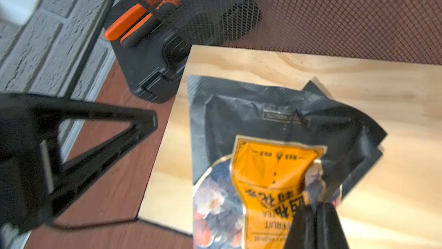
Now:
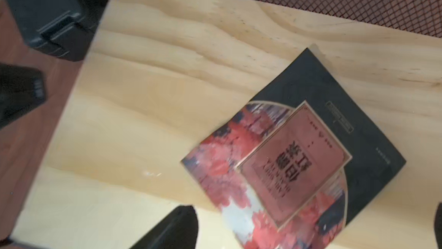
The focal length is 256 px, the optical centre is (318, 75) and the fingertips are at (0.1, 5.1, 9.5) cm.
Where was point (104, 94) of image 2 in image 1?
[185, 123]
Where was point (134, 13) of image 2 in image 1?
[201, 69]
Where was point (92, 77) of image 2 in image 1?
[178, 113]
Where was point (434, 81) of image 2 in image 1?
[403, 94]
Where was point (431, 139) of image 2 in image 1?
[400, 137]
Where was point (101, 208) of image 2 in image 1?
[188, 196]
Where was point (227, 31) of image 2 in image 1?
[258, 74]
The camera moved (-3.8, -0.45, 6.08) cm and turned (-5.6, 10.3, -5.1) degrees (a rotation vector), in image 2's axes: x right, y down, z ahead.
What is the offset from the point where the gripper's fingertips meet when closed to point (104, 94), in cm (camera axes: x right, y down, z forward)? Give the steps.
In image 1: (185, 123)
Lens distortion: small
Without the rotation = (185, 123) rotated by (5.6, -10.3, 5.1) degrees = (119, 86)
Parallax in x = 119 − 104 = 15 px
Pixels from centre = 119 − 318 = -199 px
Depth = (focal length × move right − pixels from centre × move ahead) / parallax = (256 × (-3.8) − (-199) × 6.08) / 15 = (-972.8 − (-1209.92)) / 15 = 237.12 / 15 = 15.8 cm
Right of the camera = (x − centre x) × depth / focal length = (104 − 318) × 15.8 / 256 = -13.2 cm
Down from the camera = (y − centre y) × depth / focal length = (94 − 75) × 15.8 / 256 = 1.2 cm
Offset = (right, down, depth) − fingertips = (-13.2, 1.2, 15.8) − (0.1, 5.1, 9.5) = (-13.3, -3.9, 6.3) cm
Would closing now pinch that exact spot? no
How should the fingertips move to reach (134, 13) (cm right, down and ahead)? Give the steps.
In image 1: (201, 69)
Lens distortion: small, but non-square pixels can throw off triangulation
Estimated depth ≈ 16.0 cm
Right of the camera ≈ -11.5 cm
Down from the camera ≈ -3.6 cm
Offset = (right, down, depth) − fingertips = (-11.5, -3.6, 16.0) − (0.1, 5.1, 9.5) = (-11.6, -8.7, 6.5) cm
Would closing now pinch that exact spot? no
